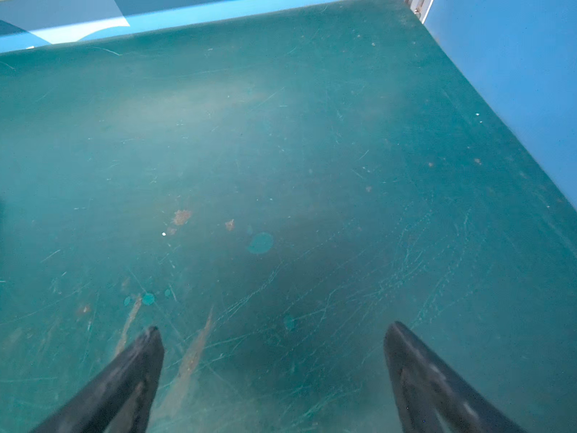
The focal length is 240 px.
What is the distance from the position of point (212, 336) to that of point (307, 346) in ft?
0.20

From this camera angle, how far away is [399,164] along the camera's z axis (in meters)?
0.21

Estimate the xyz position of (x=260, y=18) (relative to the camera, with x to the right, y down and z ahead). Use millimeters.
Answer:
(-38, -249, 306)

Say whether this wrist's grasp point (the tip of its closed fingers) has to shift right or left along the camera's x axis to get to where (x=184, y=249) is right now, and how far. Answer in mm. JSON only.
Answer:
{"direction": "left", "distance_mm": 70}

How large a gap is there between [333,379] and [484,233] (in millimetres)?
144

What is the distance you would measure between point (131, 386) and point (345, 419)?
0.382 ft

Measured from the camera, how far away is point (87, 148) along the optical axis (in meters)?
0.22

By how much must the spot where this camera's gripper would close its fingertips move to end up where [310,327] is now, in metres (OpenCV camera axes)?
(0.022, 0.021, 0.063)

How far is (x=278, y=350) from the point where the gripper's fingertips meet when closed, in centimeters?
6.6

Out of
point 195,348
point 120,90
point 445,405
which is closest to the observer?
point 445,405

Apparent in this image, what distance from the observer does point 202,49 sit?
28.0cm

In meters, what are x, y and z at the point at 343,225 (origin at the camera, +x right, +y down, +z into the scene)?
(0.041, 0.005, 0.189)

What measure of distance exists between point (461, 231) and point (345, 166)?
0.09 metres

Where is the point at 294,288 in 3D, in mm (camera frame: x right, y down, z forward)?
(3, 45, 169)

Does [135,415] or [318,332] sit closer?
[135,415]

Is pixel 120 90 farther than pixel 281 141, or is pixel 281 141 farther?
pixel 120 90

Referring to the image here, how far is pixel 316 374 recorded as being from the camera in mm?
150

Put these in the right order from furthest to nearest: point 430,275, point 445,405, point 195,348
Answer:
point 430,275 > point 195,348 > point 445,405

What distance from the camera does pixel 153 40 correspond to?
0.29 metres

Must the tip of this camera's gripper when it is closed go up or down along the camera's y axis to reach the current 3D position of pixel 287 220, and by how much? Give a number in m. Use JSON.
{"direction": "up", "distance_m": 0.042}

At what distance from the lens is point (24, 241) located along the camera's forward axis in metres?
0.18

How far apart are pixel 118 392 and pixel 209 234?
120 millimetres

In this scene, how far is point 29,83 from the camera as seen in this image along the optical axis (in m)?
0.25

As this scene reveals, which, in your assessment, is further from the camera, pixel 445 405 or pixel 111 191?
pixel 111 191

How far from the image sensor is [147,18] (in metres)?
0.29

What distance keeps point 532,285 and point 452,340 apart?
67mm

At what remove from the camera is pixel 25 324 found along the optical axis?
155 mm
